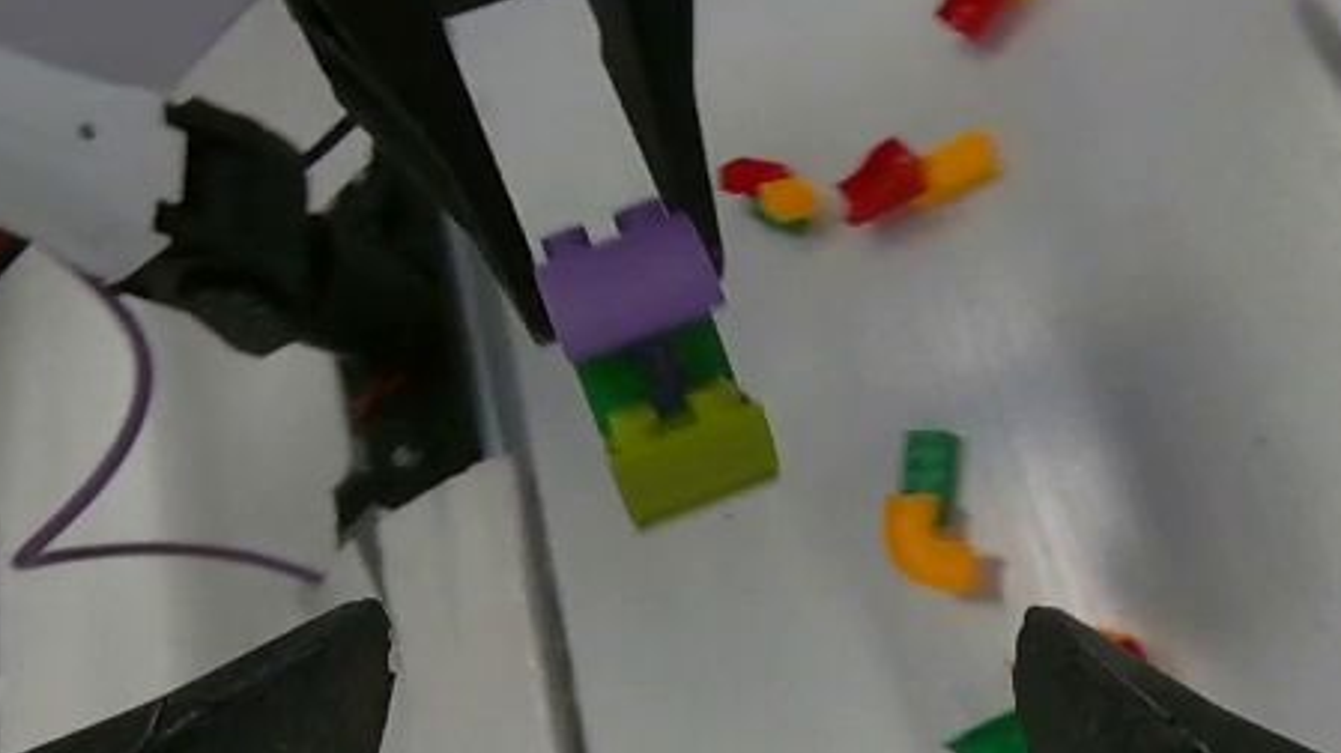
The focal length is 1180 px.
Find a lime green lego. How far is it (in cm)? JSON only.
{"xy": [679, 461], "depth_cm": 22.3}
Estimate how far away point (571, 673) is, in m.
0.501
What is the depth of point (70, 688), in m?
0.760
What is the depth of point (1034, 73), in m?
0.417
